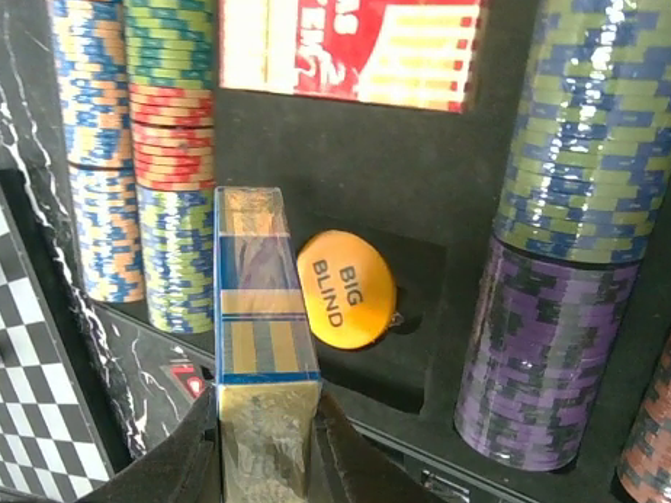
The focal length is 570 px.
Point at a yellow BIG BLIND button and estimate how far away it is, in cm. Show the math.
Location: (347, 281)
Endpoints: (336, 230), (361, 346)
Size in pixels = sqrt((361 - 336)^2 + (346 - 230)^2) = 119 px
Real size: about 4.7 cm
Depth = focal length * real size / size in pixels = 570 * 4.7 / 119 = 22.5 cm
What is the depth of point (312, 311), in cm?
24.1
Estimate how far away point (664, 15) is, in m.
0.118
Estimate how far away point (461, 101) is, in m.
0.155
